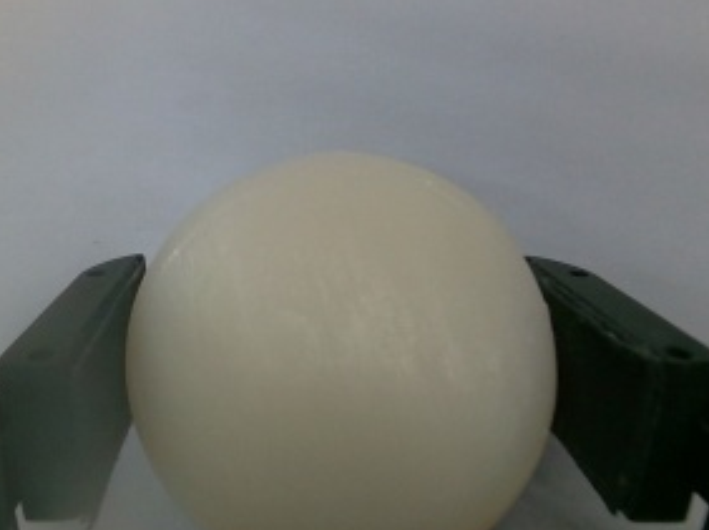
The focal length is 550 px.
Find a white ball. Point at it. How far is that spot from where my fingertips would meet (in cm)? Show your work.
Where the fingertips would meet: pixel (326, 287), depth ≈ 11.2 cm
White ball: pixel (340, 347), depth ≈ 7.0 cm
Ahead = object depth − fingertip depth = 7.0 − 11.2 = -4.2 cm
Right of the fingertips ≈ -0.1 cm
Down from the fingertips ≈ 0.5 cm
Total distance = √(ahead² + right² + down²) = √((-4.2)² + (-0.1)² + 0.5²) = 4.2 cm
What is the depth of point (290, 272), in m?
0.07
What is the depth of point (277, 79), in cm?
14.4
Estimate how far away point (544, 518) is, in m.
0.10
